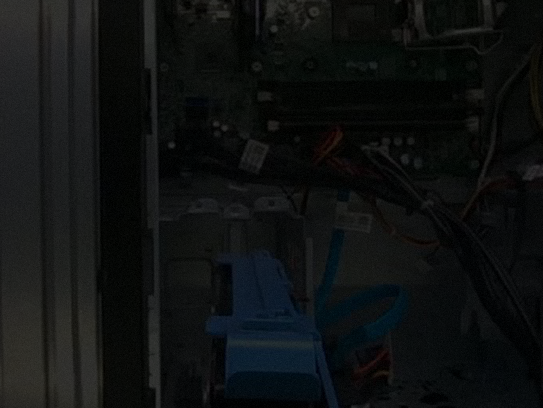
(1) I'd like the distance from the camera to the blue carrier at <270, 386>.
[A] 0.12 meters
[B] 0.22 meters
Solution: [A]
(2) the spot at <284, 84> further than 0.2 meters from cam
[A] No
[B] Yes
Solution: [B]
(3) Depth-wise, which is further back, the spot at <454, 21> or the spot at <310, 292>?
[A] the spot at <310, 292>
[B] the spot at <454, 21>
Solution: [B]
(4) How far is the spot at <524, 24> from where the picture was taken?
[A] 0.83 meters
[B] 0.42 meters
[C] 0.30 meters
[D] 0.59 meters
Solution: [B]
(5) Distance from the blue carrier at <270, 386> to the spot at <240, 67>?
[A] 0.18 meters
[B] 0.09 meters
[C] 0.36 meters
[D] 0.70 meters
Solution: [C]
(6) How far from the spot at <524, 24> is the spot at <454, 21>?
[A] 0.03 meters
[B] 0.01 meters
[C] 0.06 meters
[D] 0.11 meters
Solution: [C]
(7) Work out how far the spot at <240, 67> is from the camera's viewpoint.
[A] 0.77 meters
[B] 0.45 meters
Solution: [B]
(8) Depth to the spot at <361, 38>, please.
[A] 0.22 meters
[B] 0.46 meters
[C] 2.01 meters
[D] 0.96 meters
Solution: [B]
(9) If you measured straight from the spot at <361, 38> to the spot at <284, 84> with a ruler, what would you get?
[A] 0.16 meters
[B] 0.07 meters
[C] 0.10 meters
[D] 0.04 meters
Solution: [B]
